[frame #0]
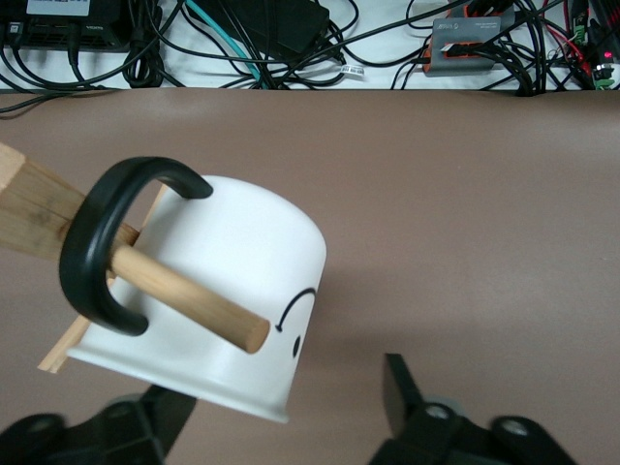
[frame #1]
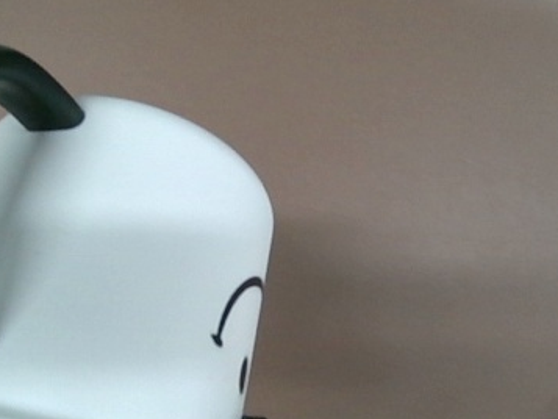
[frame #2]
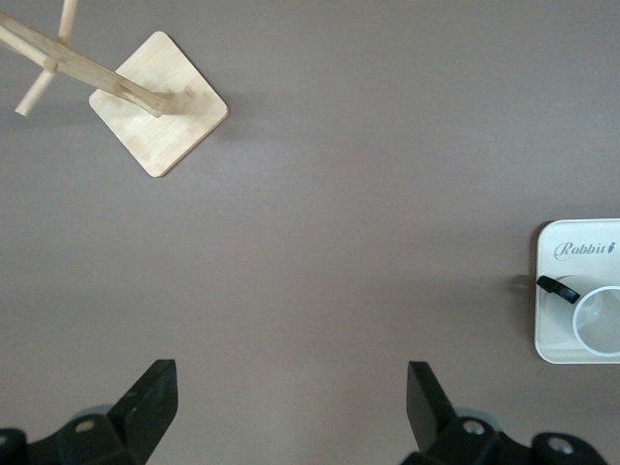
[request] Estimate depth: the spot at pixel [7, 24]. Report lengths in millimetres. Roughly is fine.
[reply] 313
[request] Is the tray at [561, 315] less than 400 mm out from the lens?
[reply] no
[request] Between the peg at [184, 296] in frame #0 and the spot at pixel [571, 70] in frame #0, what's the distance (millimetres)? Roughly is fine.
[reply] 645
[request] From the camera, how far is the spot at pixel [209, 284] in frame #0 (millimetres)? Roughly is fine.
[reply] 131
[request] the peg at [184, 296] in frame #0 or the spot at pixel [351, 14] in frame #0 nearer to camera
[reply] peg at [184, 296] in frame #0
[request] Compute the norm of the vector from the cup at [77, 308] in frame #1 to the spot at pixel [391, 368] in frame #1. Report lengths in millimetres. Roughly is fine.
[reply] 384
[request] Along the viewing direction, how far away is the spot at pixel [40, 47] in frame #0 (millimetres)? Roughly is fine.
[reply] 492
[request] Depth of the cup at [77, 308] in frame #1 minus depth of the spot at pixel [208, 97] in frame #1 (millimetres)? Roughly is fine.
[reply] -330
